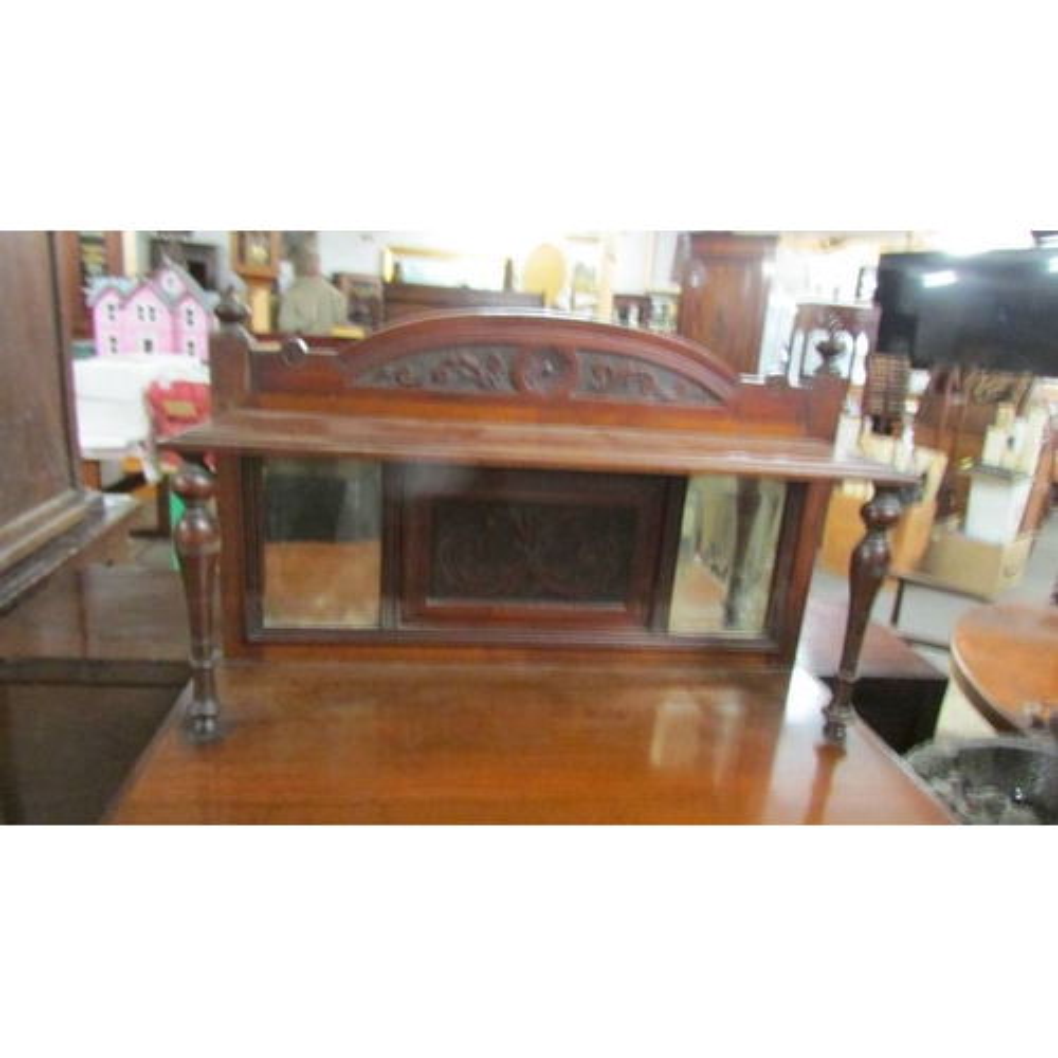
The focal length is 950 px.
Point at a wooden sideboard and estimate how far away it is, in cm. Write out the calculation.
Location: (513, 589)
Opposite edges: (183, 570), (868, 608)
Size in the image = √((868 - 183)² + (608 - 570)²) = 686 px
Real size ≈ 113.2 cm
Depth = focal length · real size / size in the image = 950 · 113.2 / 686 = 156.8 cm
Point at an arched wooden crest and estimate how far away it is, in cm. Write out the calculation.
Location: (538, 360)
Opposite edges: (339, 352), (737, 377)
Size in the image = √((737 - 339)² + (377 - 352)²) = 399 px
Real size ≈ 65.6 cm
Depth = focal length · real size / size in the image = 950 · 65.6 / 399 = 156.2 cm
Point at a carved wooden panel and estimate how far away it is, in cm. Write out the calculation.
Location: (530, 375)
Opposite edges: (335, 362), (716, 396)
Size in the image = √((716 - 335)² + (396 - 362)²) = 383 px
Real size ≈ 63.2 cm
Depth = focal length · real size / size in the image = 950 · 63.2 / 383 = 156.8 cm
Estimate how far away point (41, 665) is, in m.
1.64
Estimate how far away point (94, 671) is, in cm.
164.9
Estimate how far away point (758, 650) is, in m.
1.70
